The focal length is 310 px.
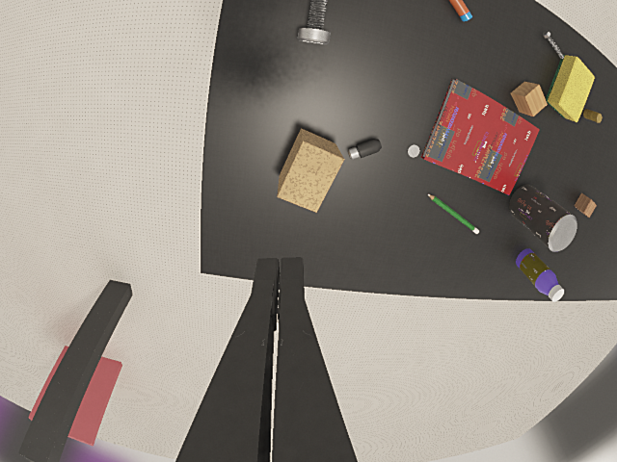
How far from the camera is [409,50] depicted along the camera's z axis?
0.341 meters

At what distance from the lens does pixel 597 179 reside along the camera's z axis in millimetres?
443

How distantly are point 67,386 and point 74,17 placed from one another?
1.559 meters

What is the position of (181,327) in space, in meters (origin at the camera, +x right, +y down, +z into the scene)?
(-0.768, 0.587, 1.704)

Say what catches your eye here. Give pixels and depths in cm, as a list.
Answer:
- coin (414, 150): 41.0 cm
- box (308, 170): 34.4 cm
- cube (528, 98): 33.7 cm
- pencil (453, 213): 45.8 cm
- can (543, 218): 37.4 cm
- plug (364, 148): 39.0 cm

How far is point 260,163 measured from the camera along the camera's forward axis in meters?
0.412

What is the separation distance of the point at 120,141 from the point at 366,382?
7.188 feet

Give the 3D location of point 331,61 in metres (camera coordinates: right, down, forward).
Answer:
(0.028, -0.213, 0.347)

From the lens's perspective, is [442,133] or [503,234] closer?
[442,133]

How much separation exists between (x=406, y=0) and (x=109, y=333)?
1.671 meters

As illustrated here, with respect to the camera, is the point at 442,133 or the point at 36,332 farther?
the point at 36,332

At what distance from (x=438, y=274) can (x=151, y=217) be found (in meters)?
1.268

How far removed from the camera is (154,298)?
158.1cm

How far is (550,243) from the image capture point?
36.1 centimetres

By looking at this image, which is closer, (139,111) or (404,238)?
(404,238)

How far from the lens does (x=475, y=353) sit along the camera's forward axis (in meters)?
2.048

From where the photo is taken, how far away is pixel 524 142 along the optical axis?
0.395m

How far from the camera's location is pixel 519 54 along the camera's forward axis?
1.098ft
